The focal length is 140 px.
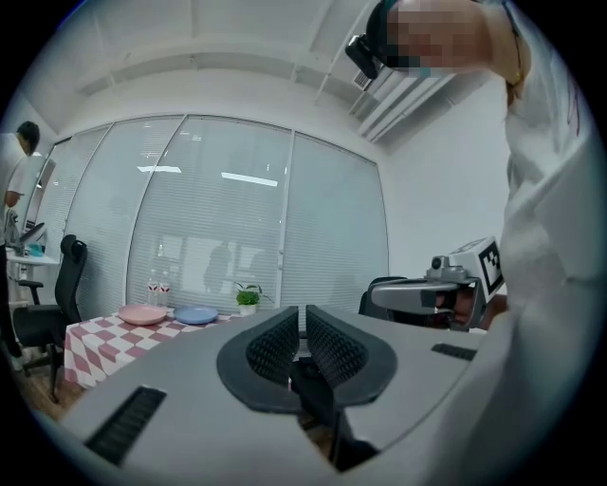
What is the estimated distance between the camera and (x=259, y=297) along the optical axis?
0.814m

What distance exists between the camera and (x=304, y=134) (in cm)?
122.5

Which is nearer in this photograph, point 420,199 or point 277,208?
point 277,208

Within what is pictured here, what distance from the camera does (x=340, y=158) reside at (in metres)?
1.330

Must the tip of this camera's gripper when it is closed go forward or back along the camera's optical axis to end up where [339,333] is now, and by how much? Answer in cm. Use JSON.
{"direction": "back", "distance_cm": 4.4}

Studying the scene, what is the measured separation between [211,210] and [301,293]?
2.762 ft

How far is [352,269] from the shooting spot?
1.147 m

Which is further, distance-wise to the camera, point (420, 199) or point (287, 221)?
point (420, 199)

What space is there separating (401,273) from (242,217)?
5.075 ft

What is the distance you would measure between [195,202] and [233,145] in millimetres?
562

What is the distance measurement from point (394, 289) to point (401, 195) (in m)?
1.754

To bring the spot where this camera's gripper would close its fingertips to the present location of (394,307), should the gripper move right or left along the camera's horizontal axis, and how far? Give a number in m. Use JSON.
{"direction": "right", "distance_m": 0.089}

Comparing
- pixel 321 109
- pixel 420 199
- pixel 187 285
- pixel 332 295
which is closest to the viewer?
pixel 187 285

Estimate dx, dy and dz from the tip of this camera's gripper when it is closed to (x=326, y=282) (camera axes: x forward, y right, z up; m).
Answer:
(0.938, 0.180, -0.268)

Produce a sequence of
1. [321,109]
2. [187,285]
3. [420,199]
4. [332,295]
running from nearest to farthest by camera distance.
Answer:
[187,285], [332,295], [420,199], [321,109]

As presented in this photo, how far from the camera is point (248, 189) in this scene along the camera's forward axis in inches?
38.15

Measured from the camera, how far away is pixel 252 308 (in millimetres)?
728

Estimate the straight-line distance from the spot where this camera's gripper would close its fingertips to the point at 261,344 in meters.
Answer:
0.057

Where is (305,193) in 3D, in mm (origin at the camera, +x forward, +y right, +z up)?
(1118, 32, 378)

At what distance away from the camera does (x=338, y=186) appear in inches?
48.99

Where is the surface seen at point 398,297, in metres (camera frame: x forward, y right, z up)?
(0.126, 0.100, -0.060)

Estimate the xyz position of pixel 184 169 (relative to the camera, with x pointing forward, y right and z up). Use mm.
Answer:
(823, -876, 528)

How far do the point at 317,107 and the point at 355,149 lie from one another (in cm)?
72.5

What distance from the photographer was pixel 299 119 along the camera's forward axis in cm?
124.4

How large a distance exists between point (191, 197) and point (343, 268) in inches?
49.50

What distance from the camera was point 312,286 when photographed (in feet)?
3.295
